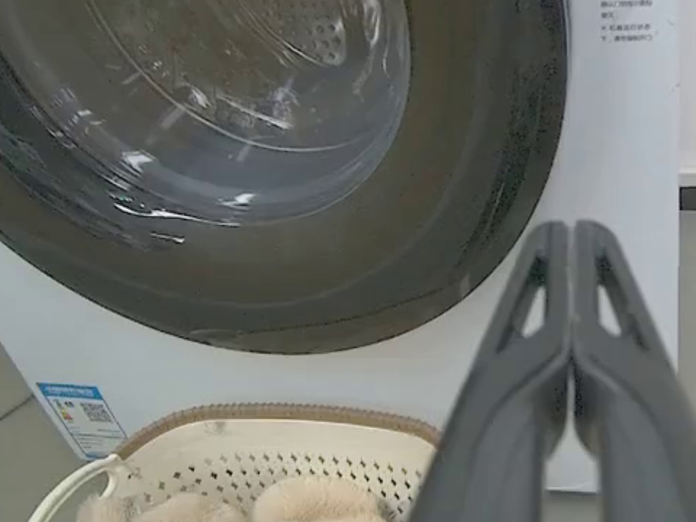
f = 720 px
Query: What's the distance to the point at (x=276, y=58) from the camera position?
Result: 20.8in.
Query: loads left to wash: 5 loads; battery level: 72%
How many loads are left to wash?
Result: There are 5 loads left to wash.
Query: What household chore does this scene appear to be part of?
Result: Doing the laundry
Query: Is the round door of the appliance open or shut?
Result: The round door is shut.
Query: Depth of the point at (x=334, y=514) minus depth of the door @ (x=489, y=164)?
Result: 8.8in.
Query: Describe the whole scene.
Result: A white front-loading washing machine with a large dark-rimmed round door fills most of the view. Below it is a cream basket with a perforated side and a brown rim, holding fluffy beige items. Dark grey gripper fingers reach in from the lower right, and a blue and white label is stuck on the machine's lower left.
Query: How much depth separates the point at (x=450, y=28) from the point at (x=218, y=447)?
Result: 11.4in.
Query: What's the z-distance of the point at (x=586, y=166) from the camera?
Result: 17.0in.
